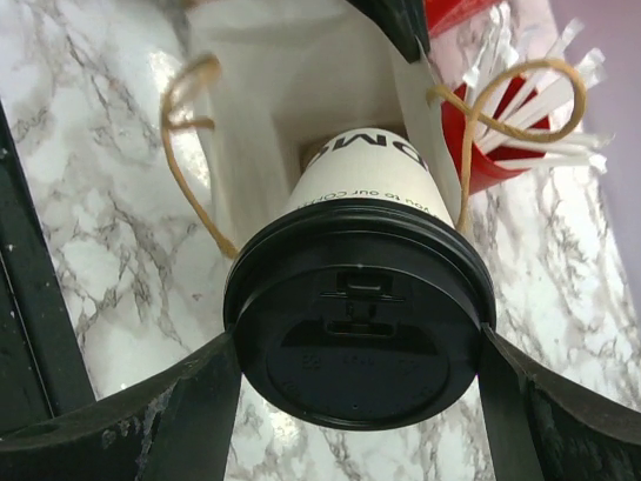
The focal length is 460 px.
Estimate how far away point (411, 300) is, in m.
0.127
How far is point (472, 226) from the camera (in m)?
0.601
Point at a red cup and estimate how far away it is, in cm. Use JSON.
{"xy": [487, 173], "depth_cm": 44.9}
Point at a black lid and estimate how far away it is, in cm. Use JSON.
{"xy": [359, 300], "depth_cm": 12.7}
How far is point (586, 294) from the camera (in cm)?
67.3
